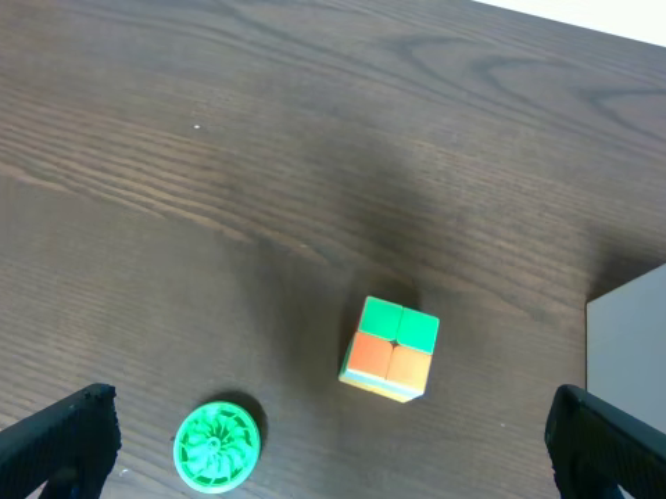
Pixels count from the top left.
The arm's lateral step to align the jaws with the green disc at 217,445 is 0.066 meters left.
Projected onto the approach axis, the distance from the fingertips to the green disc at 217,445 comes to 0.121 meters.
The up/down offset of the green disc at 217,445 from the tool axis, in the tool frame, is 0.154 meters down.
